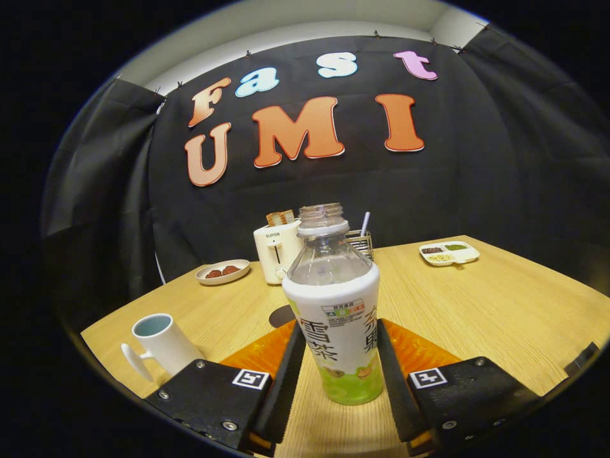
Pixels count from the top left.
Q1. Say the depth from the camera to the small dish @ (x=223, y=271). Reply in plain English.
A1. 583 millimeters.

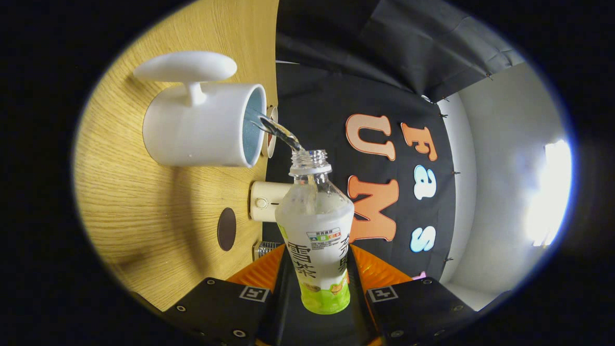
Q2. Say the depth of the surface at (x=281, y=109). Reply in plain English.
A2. 763 millimeters.

